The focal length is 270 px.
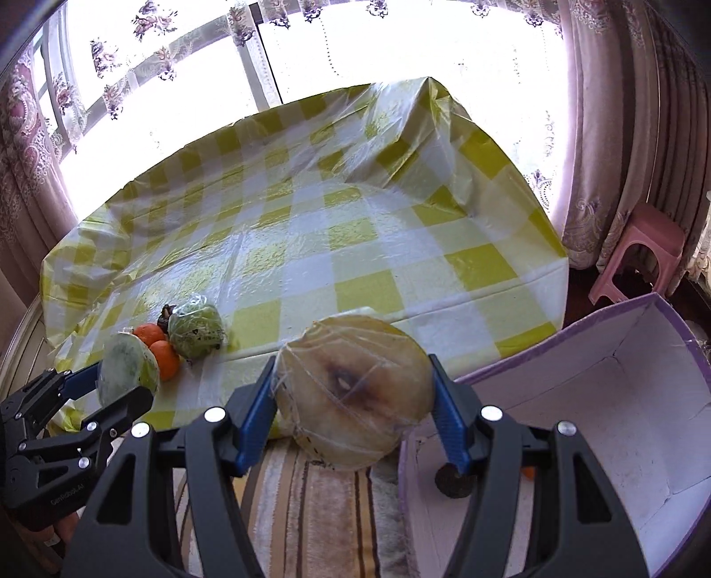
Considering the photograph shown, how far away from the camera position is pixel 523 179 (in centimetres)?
23.5

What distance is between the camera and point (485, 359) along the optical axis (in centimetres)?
17.8

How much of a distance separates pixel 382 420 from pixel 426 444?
19.0cm

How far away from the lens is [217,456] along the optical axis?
0.058 m

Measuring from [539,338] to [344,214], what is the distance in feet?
0.939

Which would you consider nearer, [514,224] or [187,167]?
[514,224]

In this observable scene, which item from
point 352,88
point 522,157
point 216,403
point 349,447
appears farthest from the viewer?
point 522,157

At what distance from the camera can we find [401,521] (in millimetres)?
137

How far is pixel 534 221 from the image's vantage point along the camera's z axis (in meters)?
0.228

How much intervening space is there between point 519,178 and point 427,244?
0.129 m

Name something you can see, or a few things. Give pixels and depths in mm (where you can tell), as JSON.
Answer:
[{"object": "purple box", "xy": [599, 400]}, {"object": "dark round fruit", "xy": [453, 482], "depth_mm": 186}]

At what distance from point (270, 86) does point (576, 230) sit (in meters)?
1.149

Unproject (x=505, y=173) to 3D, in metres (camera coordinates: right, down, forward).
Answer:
(0.160, -0.127, 0.238)

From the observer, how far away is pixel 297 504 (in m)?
0.139

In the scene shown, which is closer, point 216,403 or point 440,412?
point 440,412

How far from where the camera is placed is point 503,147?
2.314ft

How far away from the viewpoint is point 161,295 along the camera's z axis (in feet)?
1.132

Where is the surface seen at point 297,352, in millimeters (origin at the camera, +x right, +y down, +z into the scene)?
(-22, 23, 104)
